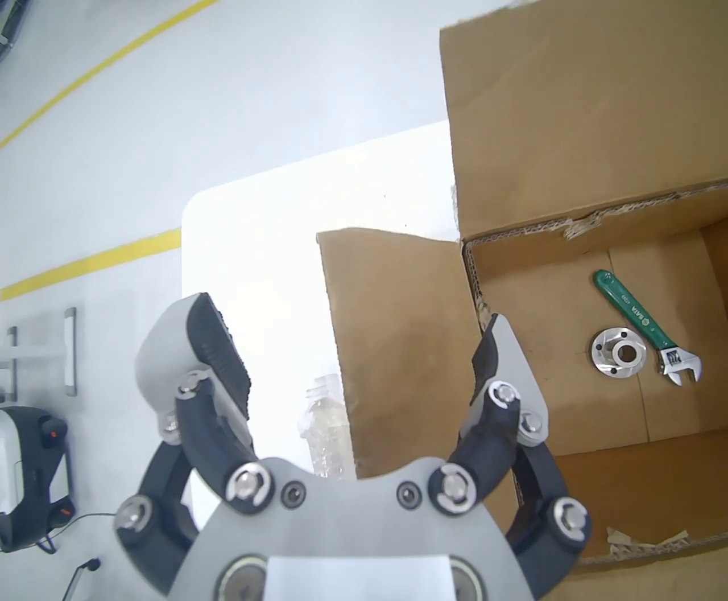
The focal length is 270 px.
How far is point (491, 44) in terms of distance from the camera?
0.431 feet

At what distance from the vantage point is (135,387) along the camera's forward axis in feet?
4.13

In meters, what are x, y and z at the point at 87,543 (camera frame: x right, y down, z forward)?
(-1.411, 1.263, 1.242)

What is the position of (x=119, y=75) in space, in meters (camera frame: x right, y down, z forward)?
(-1.476, -1.430, 1.535)

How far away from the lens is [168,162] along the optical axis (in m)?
1.34

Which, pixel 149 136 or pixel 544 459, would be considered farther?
pixel 149 136

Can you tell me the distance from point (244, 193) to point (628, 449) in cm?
62.5

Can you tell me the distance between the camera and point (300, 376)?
1.296 feet

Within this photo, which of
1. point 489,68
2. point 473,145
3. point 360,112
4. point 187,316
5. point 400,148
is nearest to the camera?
point 187,316

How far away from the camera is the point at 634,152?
0.16m

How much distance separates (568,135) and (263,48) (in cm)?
169.8

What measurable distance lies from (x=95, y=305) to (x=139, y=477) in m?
0.91

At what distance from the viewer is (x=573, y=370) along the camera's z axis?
0.998 ft

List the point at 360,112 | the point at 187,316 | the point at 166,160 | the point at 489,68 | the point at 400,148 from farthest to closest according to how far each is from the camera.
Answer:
1. the point at 166,160
2. the point at 360,112
3. the point at 400,148
4. the point at 489,68
5. the point at 187,316

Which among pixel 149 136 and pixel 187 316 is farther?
pixel 149 136

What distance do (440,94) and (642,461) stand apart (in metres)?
1.25

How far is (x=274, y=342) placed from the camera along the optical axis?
16.21 inches

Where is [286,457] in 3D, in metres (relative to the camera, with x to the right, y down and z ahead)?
(-0.099, 0.224, 0.389)

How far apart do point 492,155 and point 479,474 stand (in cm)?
17.6

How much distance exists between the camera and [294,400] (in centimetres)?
39.4

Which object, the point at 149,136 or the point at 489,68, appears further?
the point at 149,136

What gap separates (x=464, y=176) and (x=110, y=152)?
84.19 inches

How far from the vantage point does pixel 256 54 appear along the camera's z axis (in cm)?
126.8
